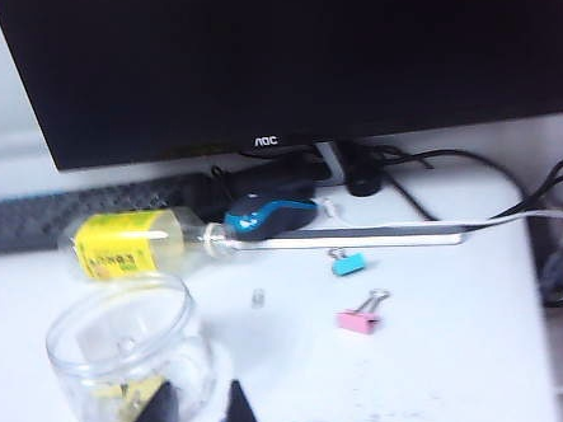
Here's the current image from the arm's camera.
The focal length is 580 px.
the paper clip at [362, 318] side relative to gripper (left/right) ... right
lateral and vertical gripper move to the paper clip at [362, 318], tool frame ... 77 millimeters to the right, 225 millimeters down
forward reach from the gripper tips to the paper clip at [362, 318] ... 230 millimeters
